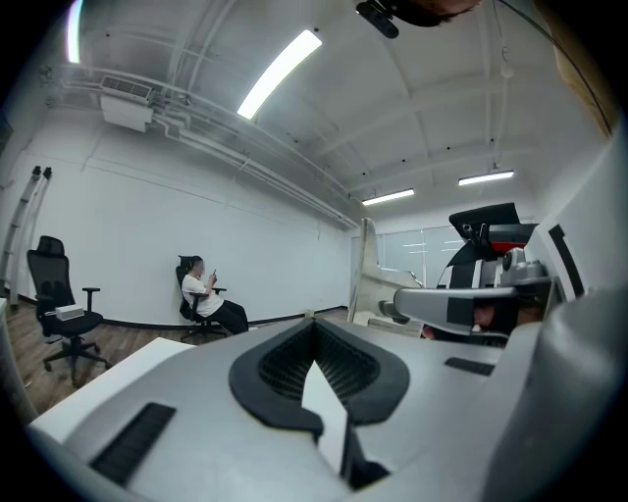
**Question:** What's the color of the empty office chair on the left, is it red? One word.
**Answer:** Black

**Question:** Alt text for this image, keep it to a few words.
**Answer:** Fisheye gripper view of a white-walled room

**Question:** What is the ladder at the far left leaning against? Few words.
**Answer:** the white wall

**Question:** Is the point at (269, 272) nearer to the camera than the seated person at (212, 304), or the other way round? Tell me briefly.
**Answer:** Going with the seated person at (212, 304).

**Question:** Using depth, how far is the point at (301, 246) from the seated person at (212, 304)? Tell me briefly.
**Answer:** Approximately 7.8 ft.

